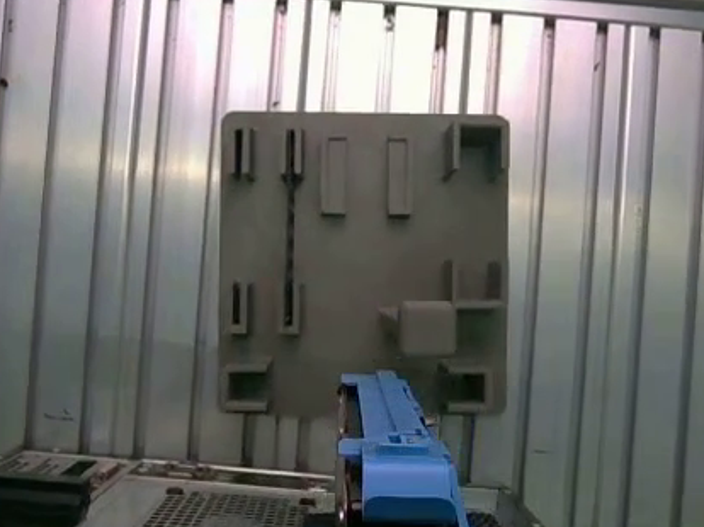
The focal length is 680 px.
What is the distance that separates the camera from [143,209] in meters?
0.495

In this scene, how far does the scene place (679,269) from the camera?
50.1 centimetres

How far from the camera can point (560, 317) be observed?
1.631 feet

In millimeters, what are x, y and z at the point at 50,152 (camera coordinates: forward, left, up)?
(499, 223, 82)

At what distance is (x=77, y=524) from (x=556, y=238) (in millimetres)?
366

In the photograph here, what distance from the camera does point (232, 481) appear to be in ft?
1.459

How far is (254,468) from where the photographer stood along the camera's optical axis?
19.16 inches

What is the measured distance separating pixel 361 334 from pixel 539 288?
13.6 cm

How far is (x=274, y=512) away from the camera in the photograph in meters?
0.390

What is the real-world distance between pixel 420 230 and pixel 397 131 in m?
0.072

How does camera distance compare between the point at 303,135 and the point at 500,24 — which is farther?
the point at 500,24

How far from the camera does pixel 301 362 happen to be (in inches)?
19.03

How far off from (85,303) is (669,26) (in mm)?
480

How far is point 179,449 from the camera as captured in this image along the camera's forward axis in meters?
0.487

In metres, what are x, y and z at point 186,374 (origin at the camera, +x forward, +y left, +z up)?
(0.491, 0.121, -0.082)

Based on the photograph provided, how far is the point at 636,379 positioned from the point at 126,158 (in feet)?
1.346

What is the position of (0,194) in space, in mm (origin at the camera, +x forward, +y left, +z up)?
(494, 258, 50)

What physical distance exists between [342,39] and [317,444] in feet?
0.978

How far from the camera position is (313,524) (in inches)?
5.65
